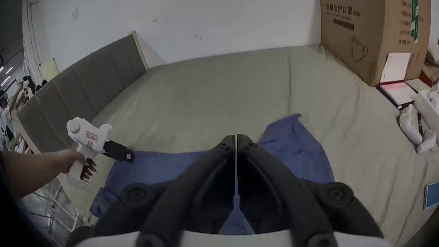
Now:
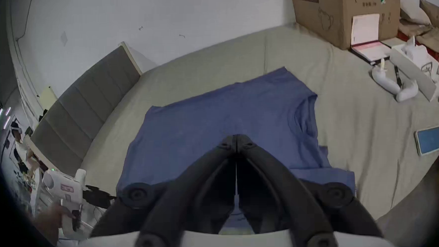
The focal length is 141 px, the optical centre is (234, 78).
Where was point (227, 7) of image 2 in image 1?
[252, 16]
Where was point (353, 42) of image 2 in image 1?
[382, 80]
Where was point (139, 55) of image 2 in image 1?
[149, 48]
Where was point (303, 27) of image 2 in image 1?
[328, 52]
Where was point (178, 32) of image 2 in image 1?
[194, 32]
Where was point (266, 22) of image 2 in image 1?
[290, 39]
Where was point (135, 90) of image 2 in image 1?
[137, 86]
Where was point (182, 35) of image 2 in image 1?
[198, 36]
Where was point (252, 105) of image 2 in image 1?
[273, 141]
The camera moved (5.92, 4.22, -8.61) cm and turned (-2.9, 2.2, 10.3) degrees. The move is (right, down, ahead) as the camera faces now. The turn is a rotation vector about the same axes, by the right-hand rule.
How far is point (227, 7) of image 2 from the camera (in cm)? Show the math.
In image 1: (252, 16)
Lens distortion: too large to triangulate
Depth ≈ 98.3 cm
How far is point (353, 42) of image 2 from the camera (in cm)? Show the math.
In image 1: (382, 80)
Lens distortion: too large to triangulate
Depth ≈ 50.1 cm
